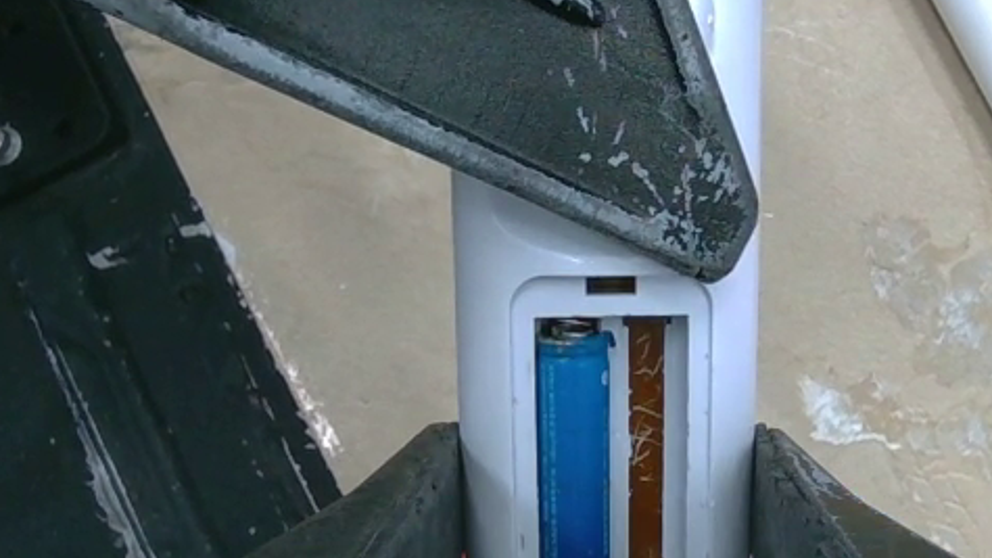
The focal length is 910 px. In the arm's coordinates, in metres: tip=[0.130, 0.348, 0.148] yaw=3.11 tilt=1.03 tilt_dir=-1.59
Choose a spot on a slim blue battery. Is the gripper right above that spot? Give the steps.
Slim blue battery: pixel (573, 345)
Where the gripper would land: (613, 450)
Error right in the picture ≈ -0.004 m
Error up in the picture ≈ 0.013 m
Picture right, in the arm's axes = (cos(yaw), sin(yaw)) = (cos(3.11), sin(3.11)) = (-1.000, 0.032)
Picture up, in the arm's axes = (-sin(yaw), cos(yaw)) = (-0.032, -1.000)
Move = error right · picture right + error up · picture up = -0.004 · (-1.000, 0.032) + 0.013 · (-0.032, -1.000) = (0.004, -0.013) m
Goal = tip + move = (0.130, 0.348) + (0.004, -0.013) = (0.134, 0.335) m
Length of the move = √(0.004² + (-0.013)²) = 0.014 m
Lined up (within 0.02 m)? 0.014 < 0.02, so yes
